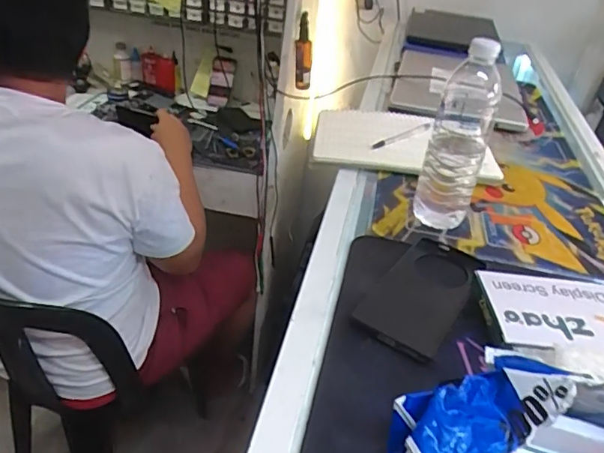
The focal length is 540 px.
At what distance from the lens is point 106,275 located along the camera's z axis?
3.084 ft

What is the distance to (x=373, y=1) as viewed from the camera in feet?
4.64

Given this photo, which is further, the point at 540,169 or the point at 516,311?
the point at 540,169

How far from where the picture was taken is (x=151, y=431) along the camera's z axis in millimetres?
1379

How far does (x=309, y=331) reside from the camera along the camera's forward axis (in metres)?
0.46

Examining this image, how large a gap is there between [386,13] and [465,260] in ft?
3.50

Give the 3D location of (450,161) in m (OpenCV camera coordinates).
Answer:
(0.165, -0.072, 0.595)

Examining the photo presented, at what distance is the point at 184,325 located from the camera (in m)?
1.14

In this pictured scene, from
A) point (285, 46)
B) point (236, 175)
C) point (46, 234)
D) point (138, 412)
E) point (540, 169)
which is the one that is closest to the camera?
point (540, 169)

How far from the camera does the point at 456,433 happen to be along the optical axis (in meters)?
0.33

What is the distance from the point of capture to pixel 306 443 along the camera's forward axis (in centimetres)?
37.0

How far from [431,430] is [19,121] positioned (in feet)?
2.67

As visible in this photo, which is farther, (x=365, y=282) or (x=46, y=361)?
(x=46, y=361)

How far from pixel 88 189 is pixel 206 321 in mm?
416

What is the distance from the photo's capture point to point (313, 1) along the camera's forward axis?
118.4 cm

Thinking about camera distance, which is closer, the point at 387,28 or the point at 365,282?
the point at 365,282

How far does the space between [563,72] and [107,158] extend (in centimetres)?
120.5

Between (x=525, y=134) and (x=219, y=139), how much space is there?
73.7 centimetres

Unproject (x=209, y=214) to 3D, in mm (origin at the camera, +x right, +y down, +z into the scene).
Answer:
(-225, -28, 1309)

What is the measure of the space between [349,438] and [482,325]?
0.551 ft

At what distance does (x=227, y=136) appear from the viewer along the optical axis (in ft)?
4.46

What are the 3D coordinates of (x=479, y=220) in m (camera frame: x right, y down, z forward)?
(0.213, -0.008, 0.647)

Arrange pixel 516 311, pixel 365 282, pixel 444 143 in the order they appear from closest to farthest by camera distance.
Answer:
pixel 516 311 < pixel 365 282 < pixel 444 143
